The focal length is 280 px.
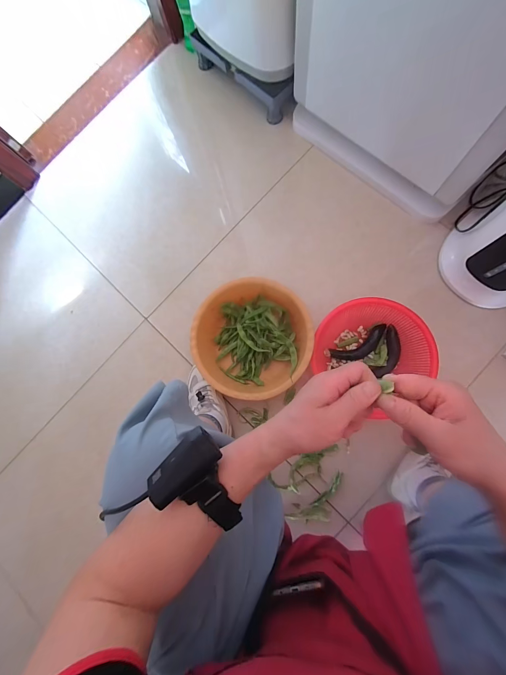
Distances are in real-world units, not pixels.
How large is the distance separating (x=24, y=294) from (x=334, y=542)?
3.539 ft

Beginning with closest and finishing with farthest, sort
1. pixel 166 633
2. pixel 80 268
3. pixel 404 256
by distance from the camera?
pixel 166 633 → pixel 404 256 → pixel 80 268

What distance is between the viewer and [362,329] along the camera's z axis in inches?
29.96

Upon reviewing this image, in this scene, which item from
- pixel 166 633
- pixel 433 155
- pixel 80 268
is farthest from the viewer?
pixel 80 268

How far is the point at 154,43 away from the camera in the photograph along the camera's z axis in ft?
2.982

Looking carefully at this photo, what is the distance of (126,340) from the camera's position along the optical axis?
0.835m

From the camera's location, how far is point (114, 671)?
0.182 m

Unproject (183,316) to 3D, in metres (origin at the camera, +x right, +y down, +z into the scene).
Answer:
(-0.214, -0.065, 0.849)

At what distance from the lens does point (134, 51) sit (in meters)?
0.903

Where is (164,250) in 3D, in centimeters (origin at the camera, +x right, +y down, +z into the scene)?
(-27.6, -27.2, 86.5)

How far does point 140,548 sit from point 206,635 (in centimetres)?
15.5

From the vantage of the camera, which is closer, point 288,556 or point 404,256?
point 288,556

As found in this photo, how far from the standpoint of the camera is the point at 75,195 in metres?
0.894

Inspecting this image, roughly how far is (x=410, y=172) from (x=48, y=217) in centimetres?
107.2

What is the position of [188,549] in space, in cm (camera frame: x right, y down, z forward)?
(-5.8, 19.1, 24.8)

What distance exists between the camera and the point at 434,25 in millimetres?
486

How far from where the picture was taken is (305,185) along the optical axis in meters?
0.840

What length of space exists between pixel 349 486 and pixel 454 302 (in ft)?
1.828

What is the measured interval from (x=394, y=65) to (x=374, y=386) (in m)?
0.705

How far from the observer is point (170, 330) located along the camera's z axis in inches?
32.94

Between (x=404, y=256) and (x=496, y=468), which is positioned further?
(x=404, y=256)

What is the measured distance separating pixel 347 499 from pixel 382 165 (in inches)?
34.82

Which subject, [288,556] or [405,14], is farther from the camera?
[405,14]
